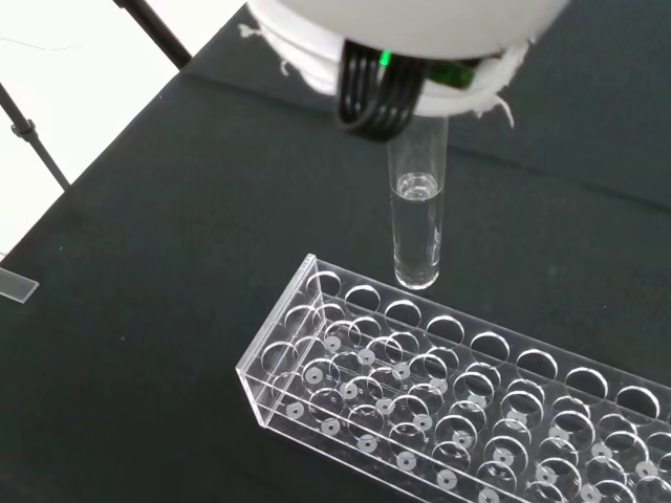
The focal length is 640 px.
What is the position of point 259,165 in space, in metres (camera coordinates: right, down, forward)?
(-0.063, -0.070, 0.510)

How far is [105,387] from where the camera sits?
0.405 m

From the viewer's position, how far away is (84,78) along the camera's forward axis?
1.847 meters

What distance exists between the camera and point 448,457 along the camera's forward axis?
359 mm

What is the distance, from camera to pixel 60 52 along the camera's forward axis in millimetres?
1919

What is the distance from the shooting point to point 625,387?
37.6cm

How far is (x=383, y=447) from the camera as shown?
1.198ft

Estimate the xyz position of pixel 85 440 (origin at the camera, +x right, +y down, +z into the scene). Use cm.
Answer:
(-15.1, 11.2, 38.5)

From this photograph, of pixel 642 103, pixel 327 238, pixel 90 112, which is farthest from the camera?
pixel 90 112

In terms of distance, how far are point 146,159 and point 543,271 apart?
12.63 inches

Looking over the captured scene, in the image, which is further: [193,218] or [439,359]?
[193,218]

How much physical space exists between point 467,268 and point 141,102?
153.2cm

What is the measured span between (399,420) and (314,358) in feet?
0.216

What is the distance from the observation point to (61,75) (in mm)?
1858

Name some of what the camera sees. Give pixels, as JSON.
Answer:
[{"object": "upright test tube", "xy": [416, 225]}]

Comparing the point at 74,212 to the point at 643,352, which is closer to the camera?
the point at 643,352

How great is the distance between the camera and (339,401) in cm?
38.3

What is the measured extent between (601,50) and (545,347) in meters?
0.301
